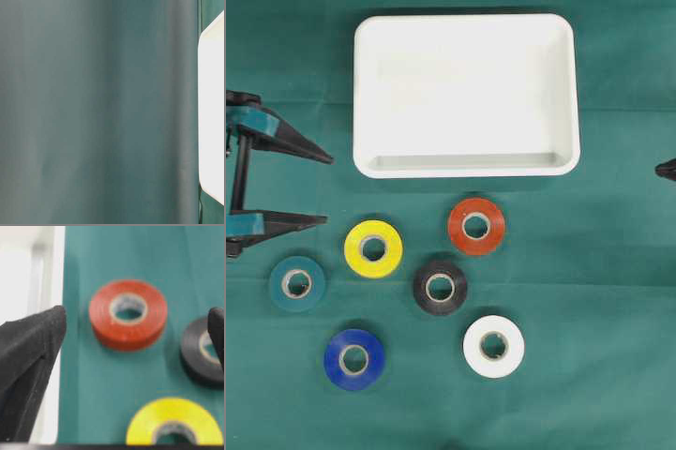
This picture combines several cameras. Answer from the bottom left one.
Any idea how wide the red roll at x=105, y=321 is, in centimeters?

7.3

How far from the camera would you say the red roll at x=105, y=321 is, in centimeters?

40.3

